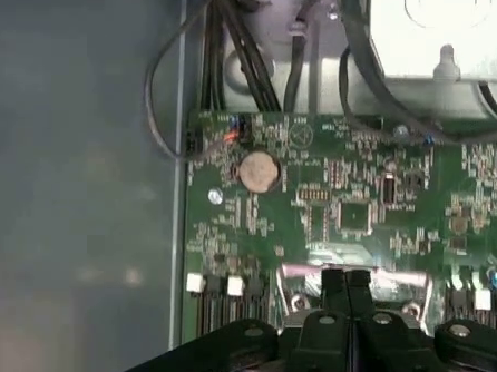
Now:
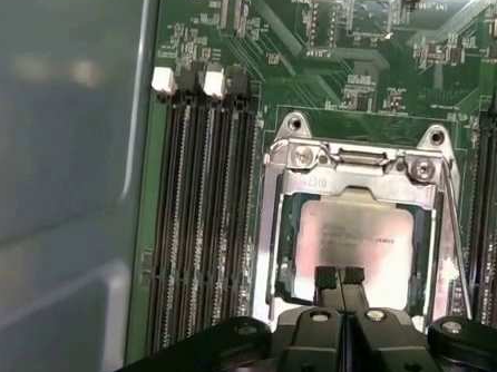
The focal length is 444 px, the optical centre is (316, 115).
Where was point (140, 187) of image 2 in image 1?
hidden
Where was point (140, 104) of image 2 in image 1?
[176, 292]
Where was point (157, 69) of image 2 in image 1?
[190, 273]
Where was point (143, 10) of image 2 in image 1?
[173, 219]
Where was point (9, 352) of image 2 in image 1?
out of view
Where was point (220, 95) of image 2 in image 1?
[239, 293]
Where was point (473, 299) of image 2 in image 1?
out of view
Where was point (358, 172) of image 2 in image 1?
hidden
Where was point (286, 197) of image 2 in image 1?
hidden
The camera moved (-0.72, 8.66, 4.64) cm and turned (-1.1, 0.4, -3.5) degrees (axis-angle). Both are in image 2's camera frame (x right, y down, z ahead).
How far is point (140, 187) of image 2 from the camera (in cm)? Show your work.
In image 1: hidden, so can't triangulate
Depth by eye ≈ 18.3 cm
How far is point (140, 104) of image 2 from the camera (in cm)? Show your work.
In image 1: (176, 292)
Lens distortion: small
With the camera's turn undone = (176, 292) rotated by (1.1, -0.4, 3.5) degrees = (163, 274)
Disparity in y = 274 - 104 = 170 px
Pixels from centre = 274 - 115 = 159 px
Depth = (focal length * move down - pixels from centre * move ahead) / disparity = (444 * 8.66 - 159 * 4.64) / 170 = (3845.04 - 737.76) / 170 = 3107.28 / 170 = 18.3 cm
